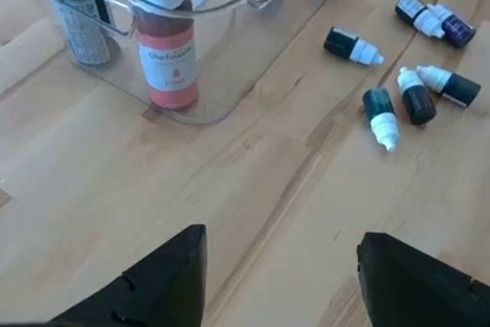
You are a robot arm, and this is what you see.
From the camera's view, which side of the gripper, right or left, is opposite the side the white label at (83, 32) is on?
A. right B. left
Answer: A
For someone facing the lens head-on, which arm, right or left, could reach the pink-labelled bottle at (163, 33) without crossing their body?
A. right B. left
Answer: A
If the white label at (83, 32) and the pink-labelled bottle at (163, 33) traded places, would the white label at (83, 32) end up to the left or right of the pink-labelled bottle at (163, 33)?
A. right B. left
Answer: A
